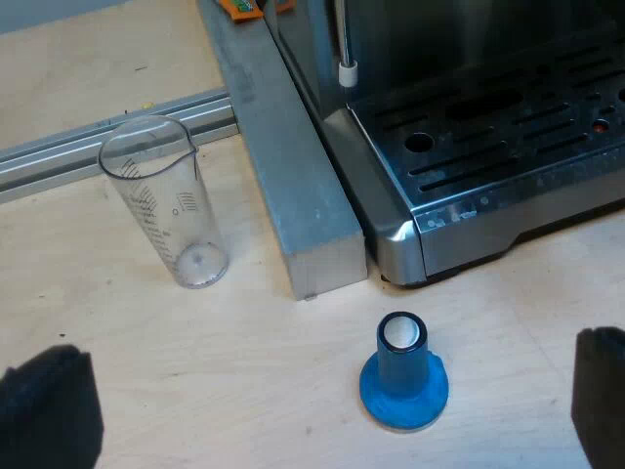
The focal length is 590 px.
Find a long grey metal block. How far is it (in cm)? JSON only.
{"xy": [315, 224], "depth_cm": 36.7}
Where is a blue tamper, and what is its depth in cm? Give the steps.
Location: (404, 385)
Edge pixels: (369, 358), (447, 387)
Size in the image = √((447 − 369)² + (387 − 358)²) = 83 px
Real size ≈ 4.6 cm
Distance = focal length × real size ÷ size in the image = 590 × 4.6 ÷ 83 = 32.7 cm
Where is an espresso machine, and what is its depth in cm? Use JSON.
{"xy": [467, 116], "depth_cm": 40.6}
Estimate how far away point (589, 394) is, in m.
0.114
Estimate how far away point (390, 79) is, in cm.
42.2
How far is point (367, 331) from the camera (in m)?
0.374
